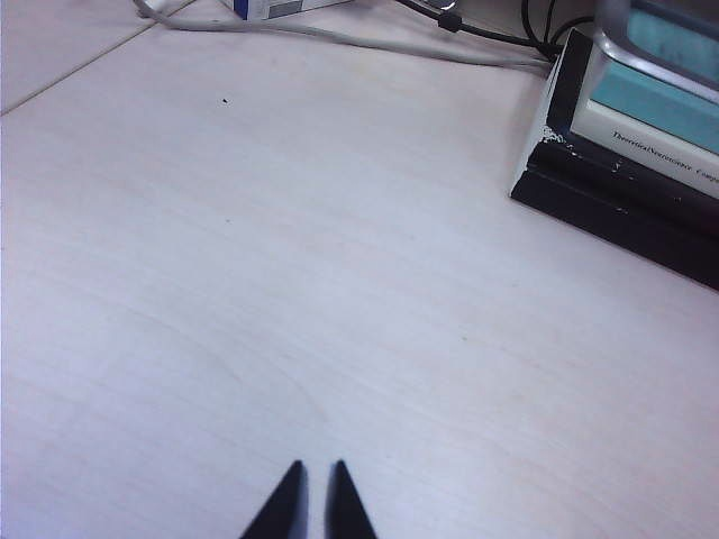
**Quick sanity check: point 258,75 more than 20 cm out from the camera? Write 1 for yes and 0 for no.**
1

